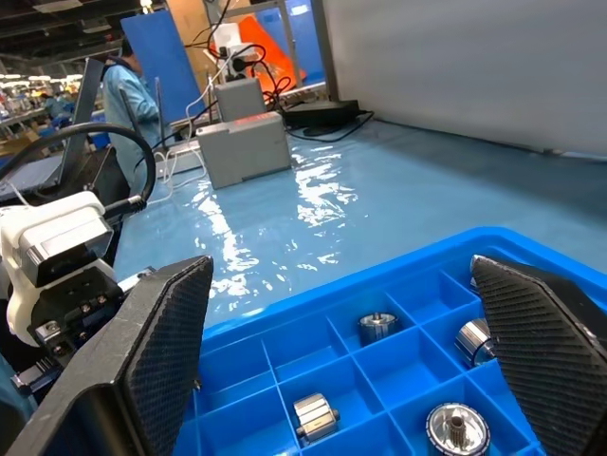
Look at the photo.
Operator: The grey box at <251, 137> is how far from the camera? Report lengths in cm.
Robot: That's 76.0 cm.
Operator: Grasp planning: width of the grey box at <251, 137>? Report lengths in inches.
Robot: It's about 4.8 in across.
